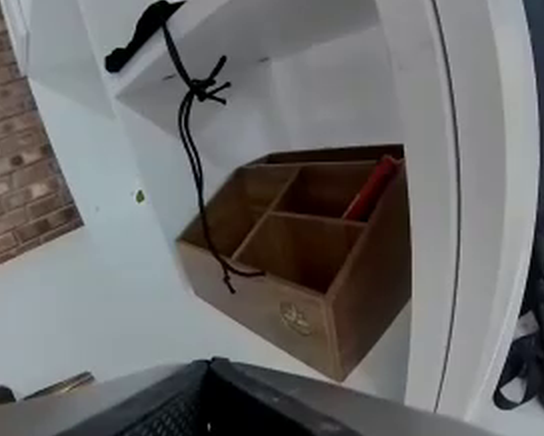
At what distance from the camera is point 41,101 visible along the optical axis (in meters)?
0.672

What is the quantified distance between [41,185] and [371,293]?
1033 mm

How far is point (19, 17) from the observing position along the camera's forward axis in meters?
0.423

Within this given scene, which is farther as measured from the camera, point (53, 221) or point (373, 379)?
point (53, 221)

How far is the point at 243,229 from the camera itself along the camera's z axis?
345 millimetres

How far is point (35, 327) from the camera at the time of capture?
1.073 feet

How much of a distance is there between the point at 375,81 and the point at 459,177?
1.207ft

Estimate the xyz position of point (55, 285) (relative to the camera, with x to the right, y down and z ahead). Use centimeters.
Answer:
(-37.9, 12.3, 44.4)

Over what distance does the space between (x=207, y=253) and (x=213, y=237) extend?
7.3cm

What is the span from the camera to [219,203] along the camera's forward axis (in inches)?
12.65

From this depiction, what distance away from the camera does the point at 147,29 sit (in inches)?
6.47

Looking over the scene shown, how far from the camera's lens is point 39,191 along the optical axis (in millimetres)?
804

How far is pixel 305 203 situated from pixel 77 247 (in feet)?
1.994

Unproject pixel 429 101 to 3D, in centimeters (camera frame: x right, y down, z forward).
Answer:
(4.8, -3.4, 8.4)

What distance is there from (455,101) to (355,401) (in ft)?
0.298

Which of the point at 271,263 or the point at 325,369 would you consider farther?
the point at 271,263

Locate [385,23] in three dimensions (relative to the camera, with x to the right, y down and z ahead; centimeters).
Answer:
(3.5, -5.7, 8.0)

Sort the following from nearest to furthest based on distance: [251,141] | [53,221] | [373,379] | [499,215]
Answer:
[499,215] → [373,379] → [251,141] → [53,221]

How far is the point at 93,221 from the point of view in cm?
82.7

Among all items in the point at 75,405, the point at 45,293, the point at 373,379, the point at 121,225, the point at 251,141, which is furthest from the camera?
the point at 121,225

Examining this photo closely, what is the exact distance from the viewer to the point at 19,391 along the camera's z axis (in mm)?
217

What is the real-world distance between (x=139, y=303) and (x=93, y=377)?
11.6 cm

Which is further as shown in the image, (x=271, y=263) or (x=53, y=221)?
(x=53, y=221)
